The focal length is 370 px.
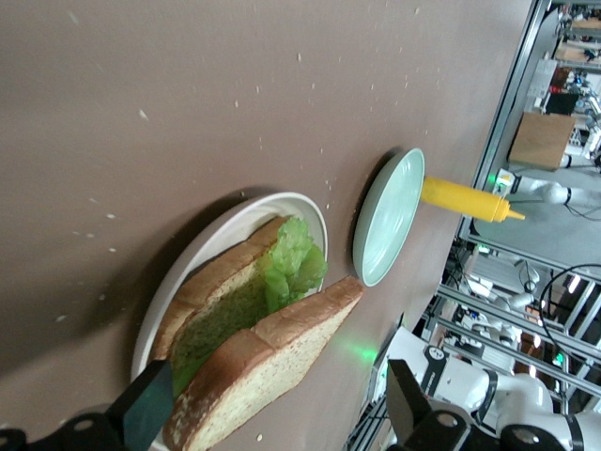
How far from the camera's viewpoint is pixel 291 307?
0.765ft

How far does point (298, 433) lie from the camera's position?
0.564 meters

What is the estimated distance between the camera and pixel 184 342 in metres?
0.210

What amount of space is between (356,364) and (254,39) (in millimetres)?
674

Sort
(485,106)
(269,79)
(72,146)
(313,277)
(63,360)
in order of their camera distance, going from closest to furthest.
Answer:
(72,146), (63,360), (269,79), (313,277), (485,106)

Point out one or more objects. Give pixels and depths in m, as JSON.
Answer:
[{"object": "round pale beige plate", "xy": [202, 246], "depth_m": 0.207}]

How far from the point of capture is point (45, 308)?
0.165m

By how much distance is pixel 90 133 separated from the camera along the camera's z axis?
0.511 feet

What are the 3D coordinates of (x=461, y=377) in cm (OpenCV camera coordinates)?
(38.7, 36.2, 88.5)

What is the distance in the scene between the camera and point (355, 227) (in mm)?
467

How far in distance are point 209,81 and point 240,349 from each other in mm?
147

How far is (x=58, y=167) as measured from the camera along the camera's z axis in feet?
0.491

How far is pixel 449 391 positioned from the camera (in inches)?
34.81

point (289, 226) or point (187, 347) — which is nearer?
point (187, 347)

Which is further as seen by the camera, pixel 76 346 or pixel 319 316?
pixel 319 316

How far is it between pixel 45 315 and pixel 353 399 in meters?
0.806

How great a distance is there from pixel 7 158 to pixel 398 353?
943 mm

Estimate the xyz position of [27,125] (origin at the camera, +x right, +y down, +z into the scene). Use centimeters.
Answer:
(-10.4, -3.9, 13.6)
